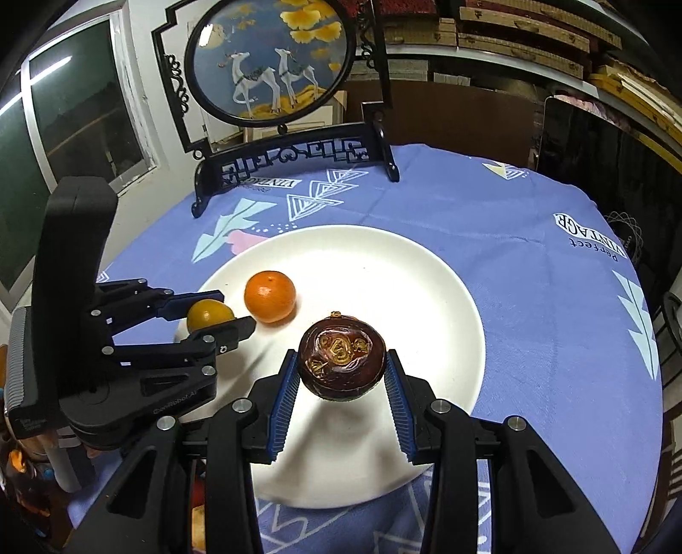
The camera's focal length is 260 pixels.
**What depth does the camera see the spot at 423,272 at?**
23.3 centimeters

**How far back from the lens is the spot at 292,270?**
27.3 centimeters

**Is the spot at 218,133 nearer to the camera than the spot at 508,291, or the other way round?**
the spot at 508,291

**Which of these is closer to the viewer: the spot at 394,102 or the spot at 469,208?**
the spot at 469,208

**From the camera's point of view, is the spot at 351,223 more than 25 centimeters away? Write 1 for yes and 0 for no.**
1

**Estimate how far the spot at 508,291 lies from the spot at 469,208 in the physical scene.**
16.3 centimeters

**Between the spot at 423,272 and the spot at 292,270, what's the distance?**
13.4 centimeters

